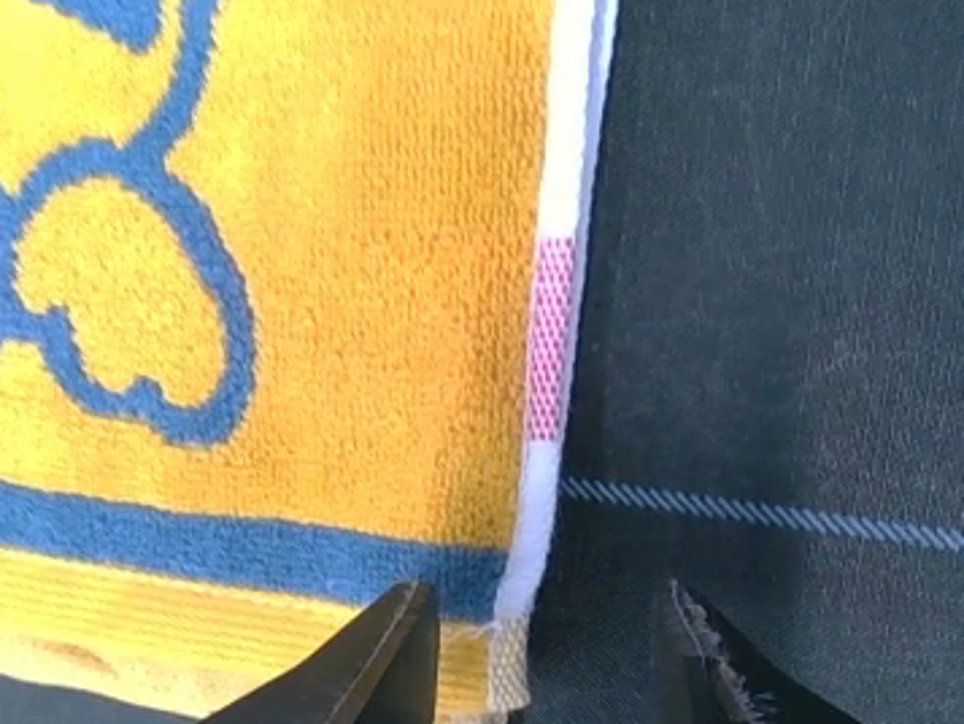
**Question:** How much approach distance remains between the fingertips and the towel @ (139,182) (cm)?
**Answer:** around 5.6cm

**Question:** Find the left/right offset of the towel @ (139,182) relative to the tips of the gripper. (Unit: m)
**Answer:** 0.061m left

